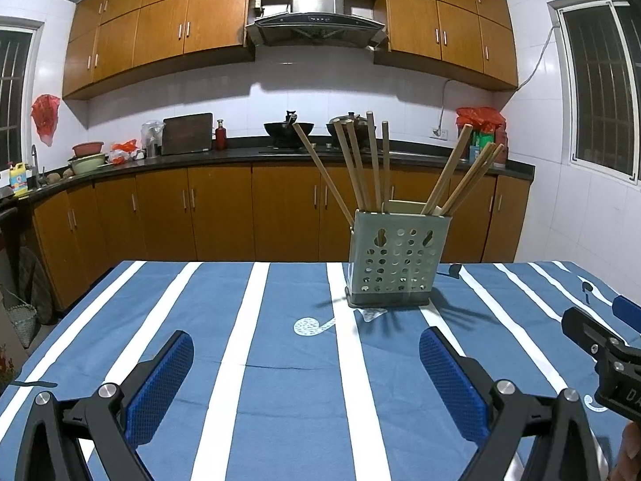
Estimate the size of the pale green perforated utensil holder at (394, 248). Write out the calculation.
Physical size: about 15.9 cm
Opposite edges: (392, 306), (403, 201)
Size in pixels = sqrt((403 - 392)^2 + (306 - 201)^2) = 106 px
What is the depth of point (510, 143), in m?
1.655
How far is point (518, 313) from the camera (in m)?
0.359
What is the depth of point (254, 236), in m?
1.611
